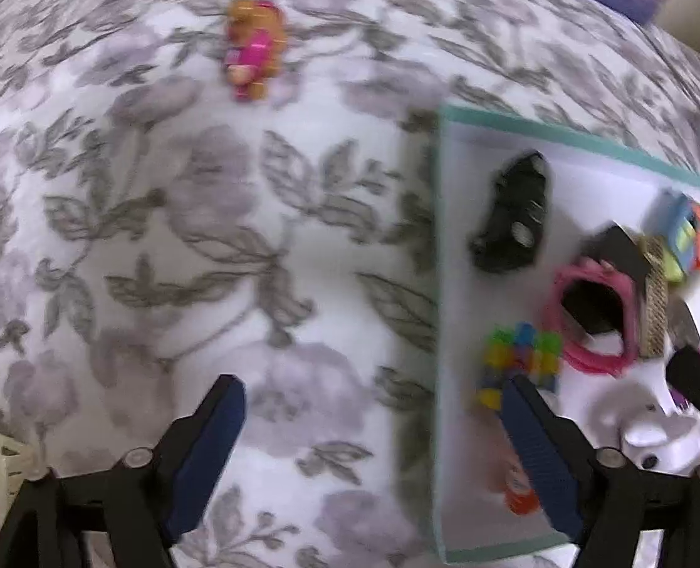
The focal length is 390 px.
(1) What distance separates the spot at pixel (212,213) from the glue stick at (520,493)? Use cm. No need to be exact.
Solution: Approximately 22cm.
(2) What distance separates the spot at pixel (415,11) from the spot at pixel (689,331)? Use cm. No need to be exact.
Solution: Approximately 31cm.
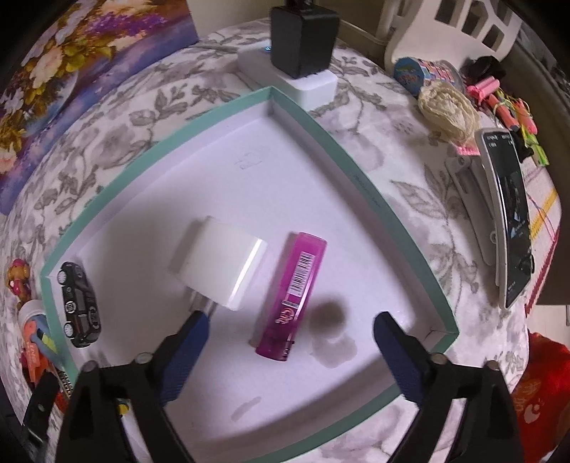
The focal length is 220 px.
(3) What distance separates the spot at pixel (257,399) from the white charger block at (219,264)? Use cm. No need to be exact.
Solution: Approximately 10cm.
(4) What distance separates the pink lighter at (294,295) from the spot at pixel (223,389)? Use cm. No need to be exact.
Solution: Approximately 9cm.
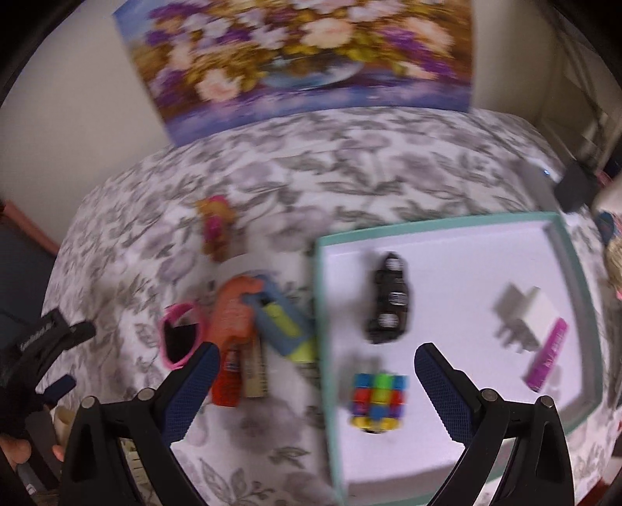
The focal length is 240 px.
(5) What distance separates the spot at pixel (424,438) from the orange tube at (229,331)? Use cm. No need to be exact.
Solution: Approximately 18cm.
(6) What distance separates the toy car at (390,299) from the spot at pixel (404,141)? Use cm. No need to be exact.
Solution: Approximately 24cm.
